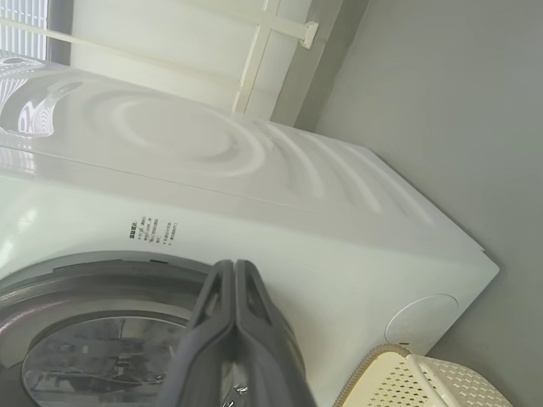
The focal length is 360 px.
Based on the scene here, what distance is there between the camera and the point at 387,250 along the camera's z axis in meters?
0.453

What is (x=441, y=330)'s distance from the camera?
55.7 centimetres

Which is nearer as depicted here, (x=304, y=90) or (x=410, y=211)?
(x=410, y=211)

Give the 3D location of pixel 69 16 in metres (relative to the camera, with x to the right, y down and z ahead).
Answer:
(-0.656, -0.610, 1.135)

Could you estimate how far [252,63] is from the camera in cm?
124.7

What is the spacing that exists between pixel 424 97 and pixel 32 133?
713 mm

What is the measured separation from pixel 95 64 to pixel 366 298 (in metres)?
1.189

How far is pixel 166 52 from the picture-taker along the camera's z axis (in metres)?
1.233

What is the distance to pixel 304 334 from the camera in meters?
0.496

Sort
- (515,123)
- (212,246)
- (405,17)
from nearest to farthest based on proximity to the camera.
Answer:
(212,246) → (515,123) → (405,17)

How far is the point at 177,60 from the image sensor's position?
1.253m

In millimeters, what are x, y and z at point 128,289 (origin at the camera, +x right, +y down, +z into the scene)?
(-157, 92, 364)

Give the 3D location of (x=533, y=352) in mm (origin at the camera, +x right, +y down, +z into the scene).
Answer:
(329, 189, 474)

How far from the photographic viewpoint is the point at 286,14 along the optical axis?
127.5cm

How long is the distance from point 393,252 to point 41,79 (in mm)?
585

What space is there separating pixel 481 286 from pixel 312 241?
274mm

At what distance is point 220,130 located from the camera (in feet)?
2.091

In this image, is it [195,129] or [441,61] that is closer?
[195,129]

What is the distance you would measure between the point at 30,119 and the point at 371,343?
0.553m

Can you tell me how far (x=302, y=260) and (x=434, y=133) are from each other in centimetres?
45.0

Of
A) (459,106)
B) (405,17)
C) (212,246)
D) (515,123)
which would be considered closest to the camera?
(212,246)

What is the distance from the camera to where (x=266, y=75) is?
4.393ft

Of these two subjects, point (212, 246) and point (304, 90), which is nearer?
point (212, 246)
